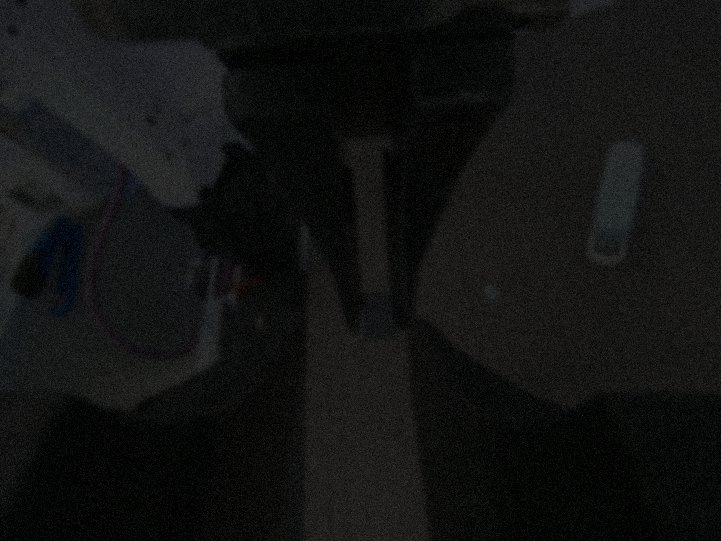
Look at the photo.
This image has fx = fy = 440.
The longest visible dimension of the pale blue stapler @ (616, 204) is 0.108 m.
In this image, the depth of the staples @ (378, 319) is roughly 0.165 m.
